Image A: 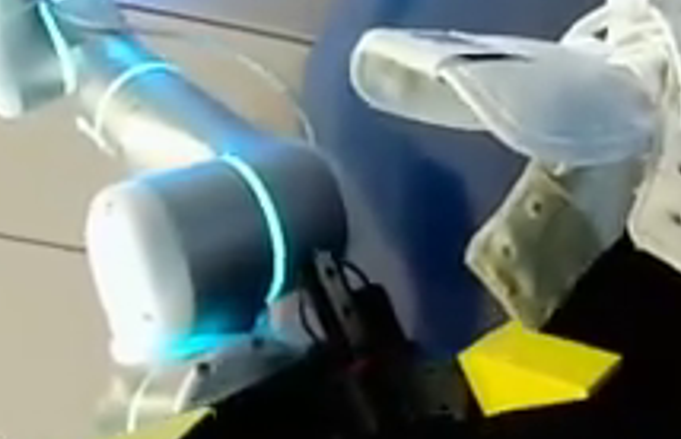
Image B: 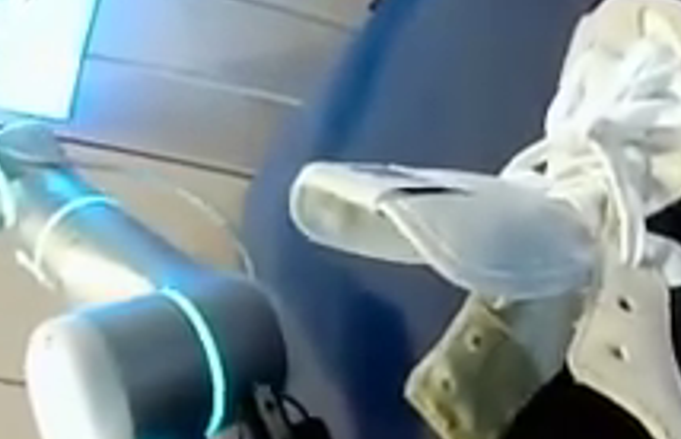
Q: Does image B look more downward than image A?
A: no
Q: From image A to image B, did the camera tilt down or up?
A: up
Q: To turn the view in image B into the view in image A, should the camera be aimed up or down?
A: down
